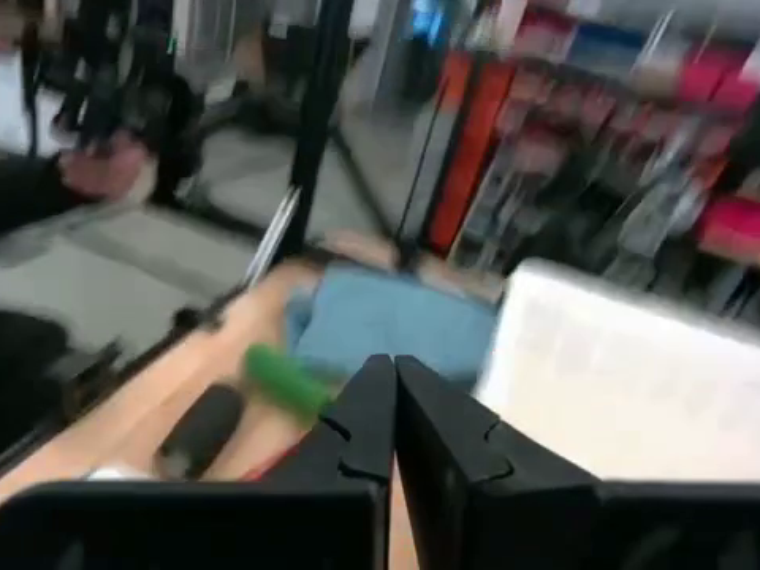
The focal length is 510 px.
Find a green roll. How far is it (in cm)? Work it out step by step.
Pixel: (276, 372)
Endpoints: (270, 397), (298, 364)
Size in pixels = sqrt((298 - 270)**2 + (397 - 364)**2) = 43 px
True size ~ 4.4 cm
Distance = focal length * true size / size in pixels = 510 * 4.4 / 43 = 52.2 cm
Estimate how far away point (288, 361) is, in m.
0.530
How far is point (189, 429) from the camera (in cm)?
41.8
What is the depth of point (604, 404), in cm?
41.3
